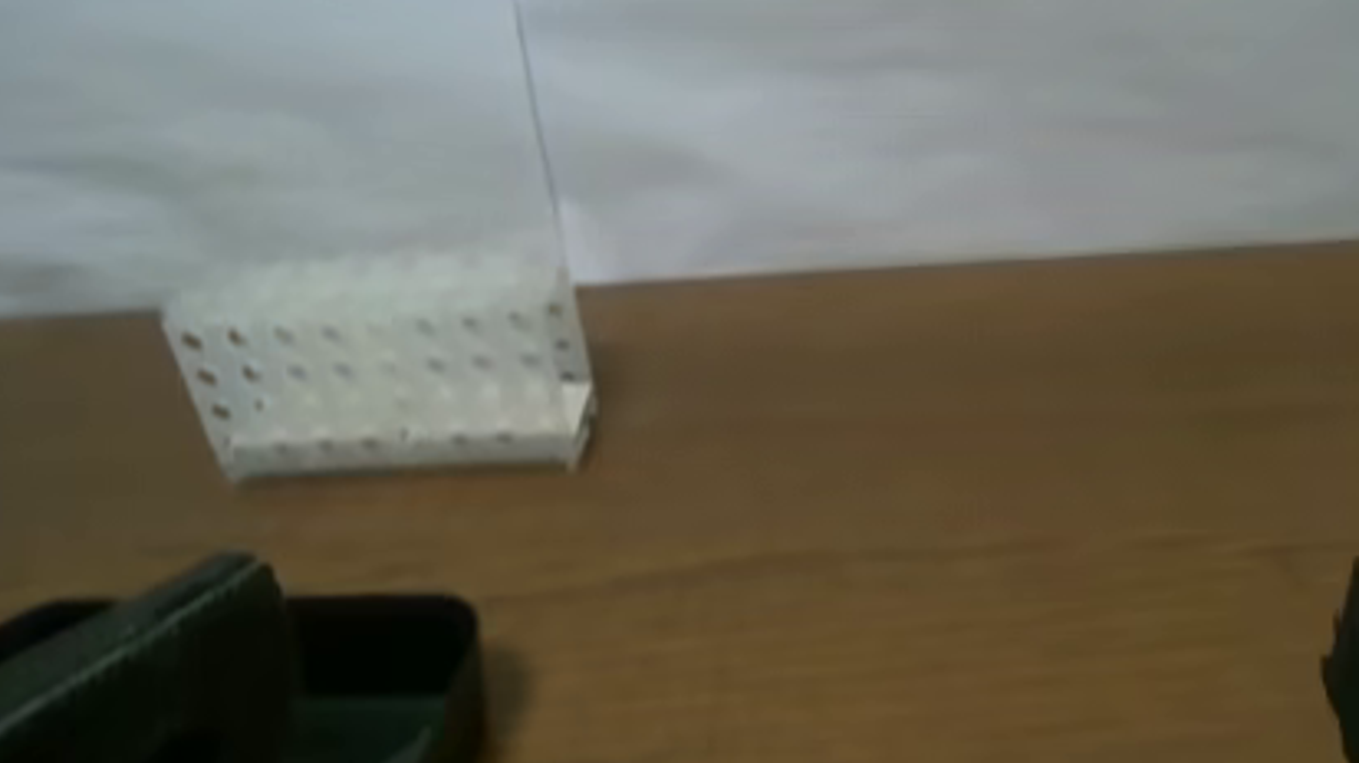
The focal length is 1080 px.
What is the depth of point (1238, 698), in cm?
35.7
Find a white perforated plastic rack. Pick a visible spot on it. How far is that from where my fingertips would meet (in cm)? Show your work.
Where the fingertips would meet: at (818, 609), depth ≈ 9.8 cm
White perforated plastic rack: at (399, 360), depth ≈ 48.8 cm
Forward = object depth - fingertip depth = 48.8 - 9.8 = 39.0 cm
Right of the fingertips ≈ -18.9 cm
Down from the fingertips ≈ 0.3 cm
Total distance = √(forward² + right² + down²) = √(39.0² + (-18.9)² + 0.3²) = 43.3 cm
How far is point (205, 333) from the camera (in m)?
0.485
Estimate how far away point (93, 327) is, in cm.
68.8
